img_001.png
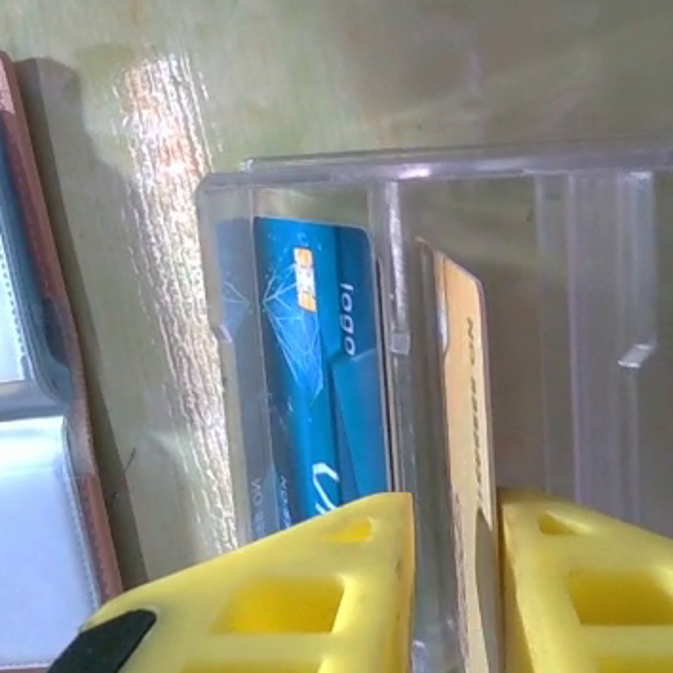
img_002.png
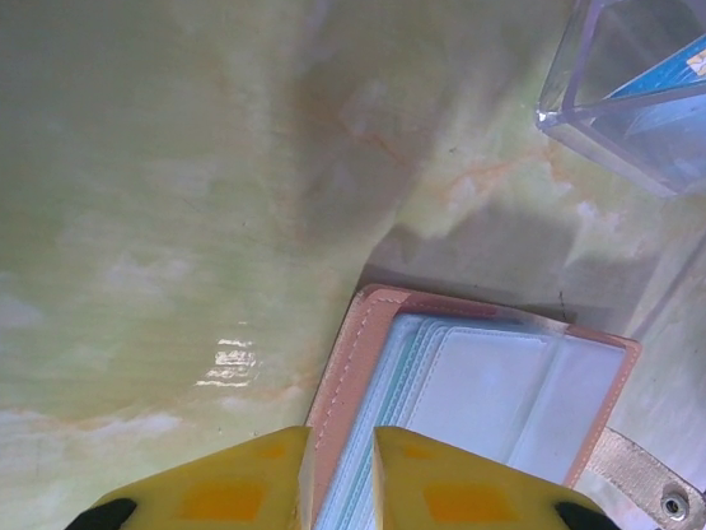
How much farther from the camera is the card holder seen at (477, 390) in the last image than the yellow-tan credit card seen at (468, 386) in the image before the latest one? 4.6 centimetres
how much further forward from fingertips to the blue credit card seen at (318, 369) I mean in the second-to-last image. 3.9 centimetres
